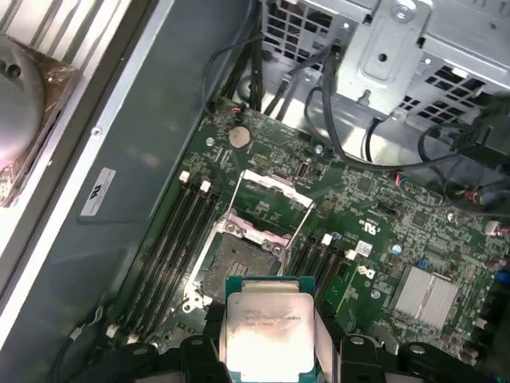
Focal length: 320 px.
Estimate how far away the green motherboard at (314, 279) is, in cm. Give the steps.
Physical size: about 29.7 cm
Edges: (160, 209), (461, 347)
Size in pixels = sqrt((461 - 160)^2 + (347 - 209)^2) = 331 px
Distance = focal length * physical size / size in pixels = 320 * 29.7 / 331 = 28.7 cm
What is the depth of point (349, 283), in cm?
27.5
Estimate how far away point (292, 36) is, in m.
0.269
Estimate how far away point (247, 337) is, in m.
0.153
